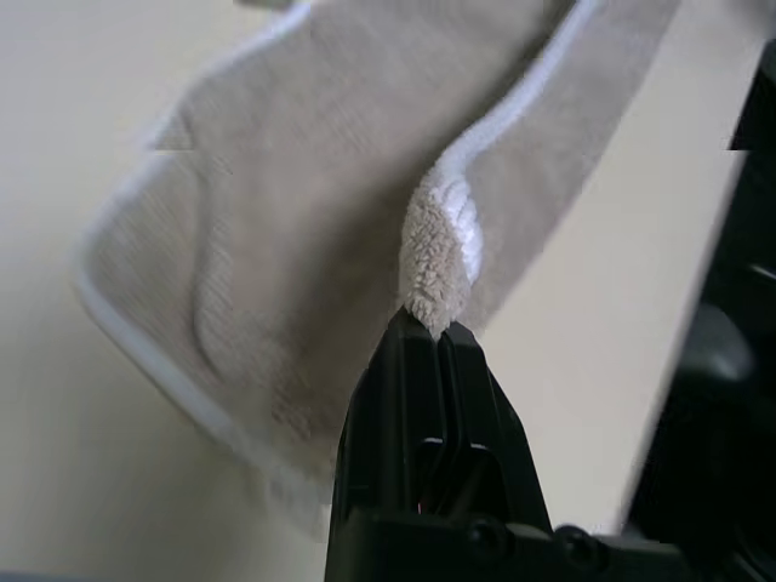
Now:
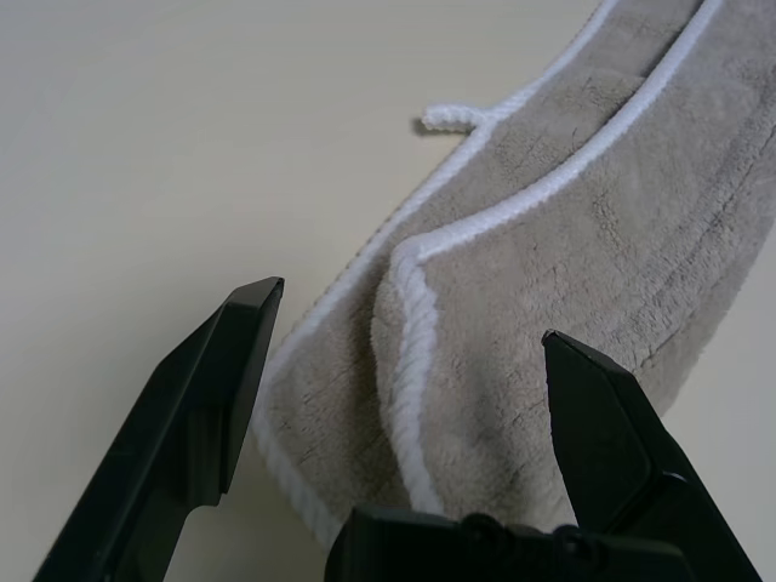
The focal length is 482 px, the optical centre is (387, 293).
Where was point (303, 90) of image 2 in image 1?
out of view
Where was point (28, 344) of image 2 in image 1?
out of view
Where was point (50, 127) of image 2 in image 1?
out of view
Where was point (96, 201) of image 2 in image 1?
out of view
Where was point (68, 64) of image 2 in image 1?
out of view
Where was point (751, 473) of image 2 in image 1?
[561, 336]
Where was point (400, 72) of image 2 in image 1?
out of view
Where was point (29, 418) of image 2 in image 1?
out of view
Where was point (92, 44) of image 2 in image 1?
out of view
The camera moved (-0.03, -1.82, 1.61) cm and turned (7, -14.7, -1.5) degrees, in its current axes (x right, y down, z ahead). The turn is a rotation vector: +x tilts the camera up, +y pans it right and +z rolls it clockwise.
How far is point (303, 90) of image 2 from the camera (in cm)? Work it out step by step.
In image 1: out of view, so can't triangulate
Depth by eye ≈ 21.8 cm
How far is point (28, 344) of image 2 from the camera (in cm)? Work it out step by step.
In image 1: out of view, so can't triangulate
Depth by eye ≈ 16.4 cm
